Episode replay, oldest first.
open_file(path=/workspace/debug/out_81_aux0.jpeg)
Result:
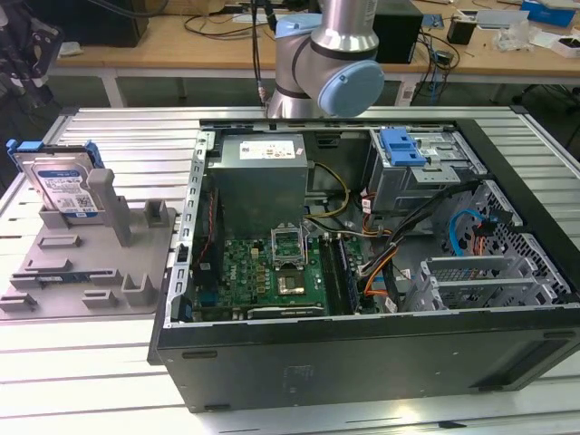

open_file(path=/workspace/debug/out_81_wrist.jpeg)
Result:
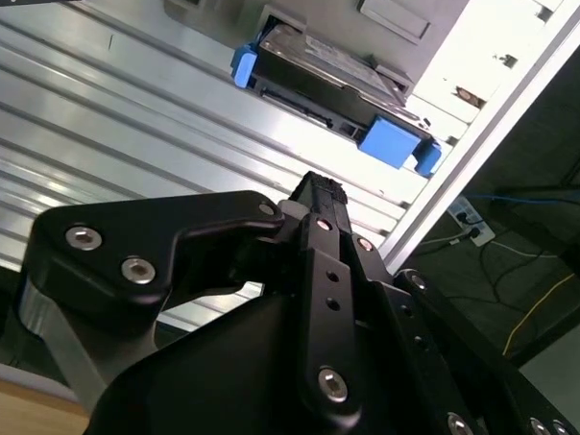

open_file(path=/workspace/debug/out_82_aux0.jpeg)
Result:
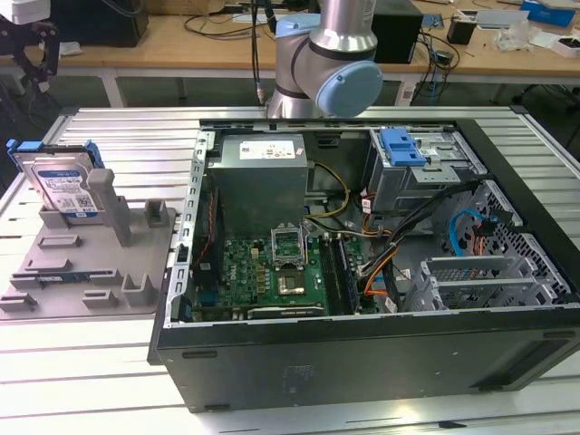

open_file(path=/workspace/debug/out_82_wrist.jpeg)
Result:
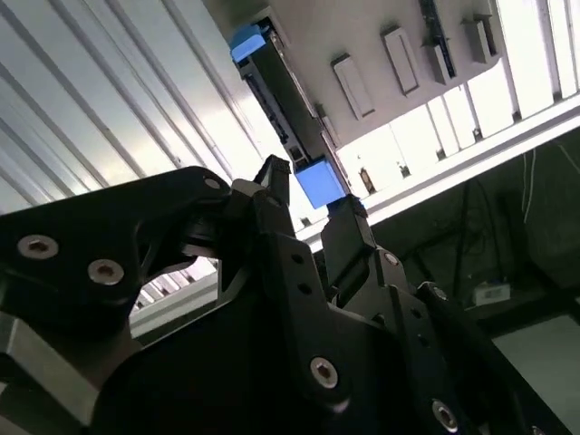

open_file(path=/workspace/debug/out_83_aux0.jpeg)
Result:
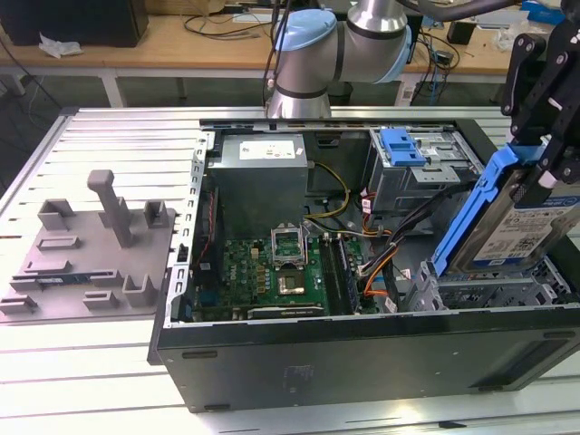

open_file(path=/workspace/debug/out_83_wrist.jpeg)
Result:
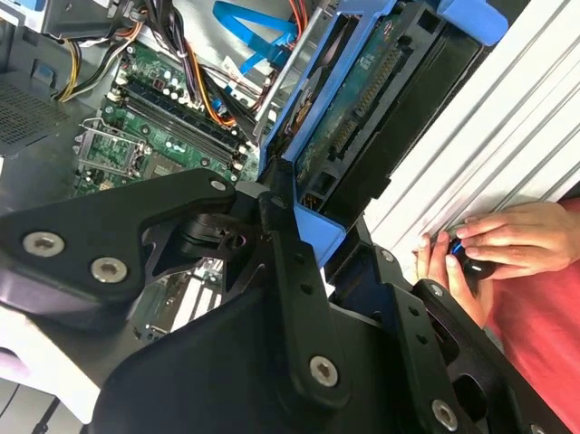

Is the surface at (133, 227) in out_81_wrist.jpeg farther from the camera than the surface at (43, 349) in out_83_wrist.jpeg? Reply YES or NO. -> YES
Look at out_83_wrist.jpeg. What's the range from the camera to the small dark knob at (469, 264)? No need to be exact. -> approx. 46 cm
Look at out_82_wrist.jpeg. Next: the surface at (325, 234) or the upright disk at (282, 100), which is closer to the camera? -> the surface at (325, 234)
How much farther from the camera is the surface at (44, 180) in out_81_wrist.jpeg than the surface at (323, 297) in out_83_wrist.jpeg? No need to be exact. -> 32 cm
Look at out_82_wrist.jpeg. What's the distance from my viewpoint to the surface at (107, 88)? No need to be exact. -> approx. 32 cm
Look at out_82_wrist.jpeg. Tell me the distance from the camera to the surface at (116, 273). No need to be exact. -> approx. 7 cm
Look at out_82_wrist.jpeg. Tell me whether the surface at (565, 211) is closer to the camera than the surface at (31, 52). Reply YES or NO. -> NO
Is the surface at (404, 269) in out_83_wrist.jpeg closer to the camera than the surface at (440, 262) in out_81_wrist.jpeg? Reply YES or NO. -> YES
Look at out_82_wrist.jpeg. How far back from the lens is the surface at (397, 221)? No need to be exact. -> approx. 136 cm
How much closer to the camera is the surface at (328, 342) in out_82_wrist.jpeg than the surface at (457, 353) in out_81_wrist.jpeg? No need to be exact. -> 3 cm
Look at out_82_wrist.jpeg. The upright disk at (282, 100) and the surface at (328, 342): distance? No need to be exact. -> approx. 14 cm
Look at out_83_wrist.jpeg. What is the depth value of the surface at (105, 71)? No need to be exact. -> approx. 38 cm
